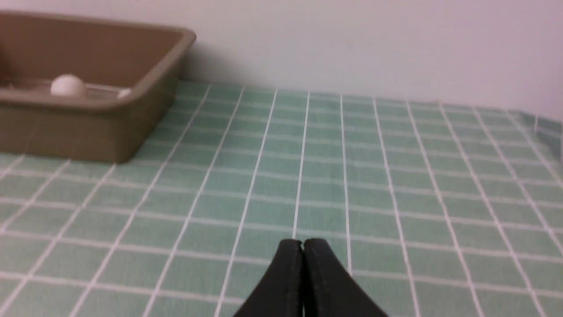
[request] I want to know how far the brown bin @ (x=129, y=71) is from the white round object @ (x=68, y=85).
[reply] About 83 mm
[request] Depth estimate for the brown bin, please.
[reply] About 543 mm
